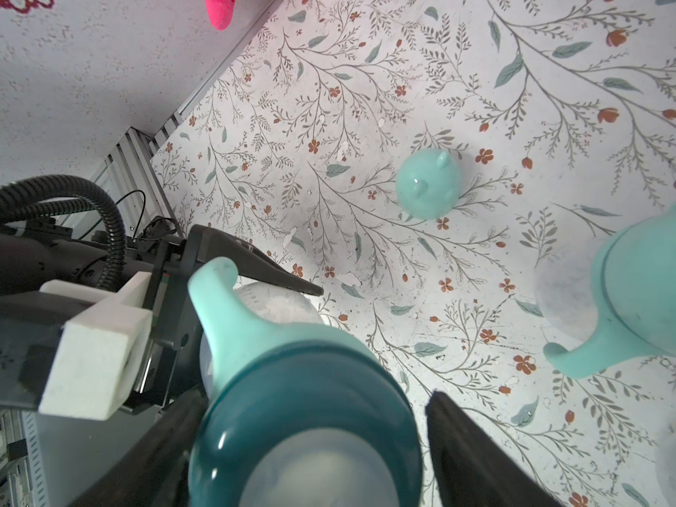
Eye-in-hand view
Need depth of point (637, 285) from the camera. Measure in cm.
14.5 centimetres

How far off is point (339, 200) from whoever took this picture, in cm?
36.6 centimetres

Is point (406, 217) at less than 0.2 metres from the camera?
no

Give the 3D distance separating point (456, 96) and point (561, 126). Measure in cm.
10.6 centimetres

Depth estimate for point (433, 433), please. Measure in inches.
3.7 inches

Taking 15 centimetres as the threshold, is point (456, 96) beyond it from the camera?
yes

